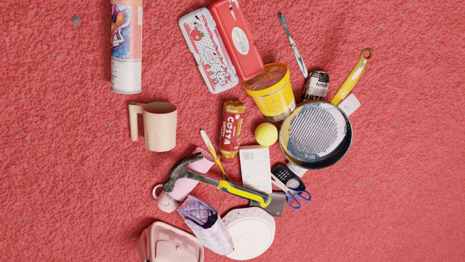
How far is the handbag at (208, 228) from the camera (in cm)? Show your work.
Edge pixels: (186, 198), (228, 253)
Real size across the view ≈ 19.6 cm
Size in pixels = √((228 - 186)² + (253 - 198)²) = 69 px
Focal length ≈ 330 px
Depth = focal length · real size / size in pixels = 330 · 19.6 / 69 = 93.7 cm
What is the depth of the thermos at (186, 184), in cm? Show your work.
Edge pixels: (207, 152), (157, 206)
Real size across the view ≈ 20.5 cm
Size in pixels = √((207 - 157)² + (206 - 152)²) = 74 px
Depth = focal length · real size / size in pixels = 330 · 20.5 / 74 = 91.4 cm
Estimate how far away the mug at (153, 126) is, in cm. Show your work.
Edge pixels: (153, 102), (153, 151)
Real size across the view ≈ 12.4 cm
Size in pixels = 151 - 102 = 49 px
Depth = focal length · real size / size in pixels = 330 · 12.4 / 49 = 83.5 cm
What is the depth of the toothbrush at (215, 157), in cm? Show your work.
Edge pixels: (201, 129), (227, 181)
Real size across the view ≈ 16.3 cm
Size in pixels = √((227 - 201)² + (181 - 129)²) = 58 px
Depth = focal length · real size / size in pixels = 330 · 16.3 / 58 = 92.7 cm
